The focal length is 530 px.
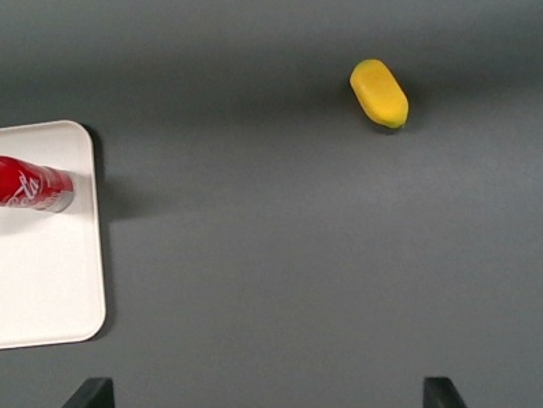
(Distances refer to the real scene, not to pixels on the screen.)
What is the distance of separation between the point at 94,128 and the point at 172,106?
100mm

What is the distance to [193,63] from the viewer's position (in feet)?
2.14

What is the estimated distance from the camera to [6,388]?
644mm

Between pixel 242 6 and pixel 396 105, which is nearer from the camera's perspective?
pixel 396 105

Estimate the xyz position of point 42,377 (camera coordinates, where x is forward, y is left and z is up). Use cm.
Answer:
(64.1, 27.5, -20.9)

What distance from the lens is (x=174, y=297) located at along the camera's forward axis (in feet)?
2.08

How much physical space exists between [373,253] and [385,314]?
0.07 m

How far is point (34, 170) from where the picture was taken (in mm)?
572

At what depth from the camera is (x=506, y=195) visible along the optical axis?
604 millimetres

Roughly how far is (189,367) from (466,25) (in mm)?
529

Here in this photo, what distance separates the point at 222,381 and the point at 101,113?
0.36m

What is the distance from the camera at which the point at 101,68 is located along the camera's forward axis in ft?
2.18

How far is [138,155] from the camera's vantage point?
2.133 feet

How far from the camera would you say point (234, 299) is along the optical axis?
2.052 ft

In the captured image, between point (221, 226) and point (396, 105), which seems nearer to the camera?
point (396, 105)

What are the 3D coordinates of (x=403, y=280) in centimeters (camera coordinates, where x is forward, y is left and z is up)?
(60.8, -15.5, -9.0)

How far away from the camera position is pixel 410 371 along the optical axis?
59.9cm

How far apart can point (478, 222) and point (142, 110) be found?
0.43 meters

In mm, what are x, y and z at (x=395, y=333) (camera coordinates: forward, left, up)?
(604, -145, -152)

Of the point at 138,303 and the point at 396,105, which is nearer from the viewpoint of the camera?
the point at 396,105

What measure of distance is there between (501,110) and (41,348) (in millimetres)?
623
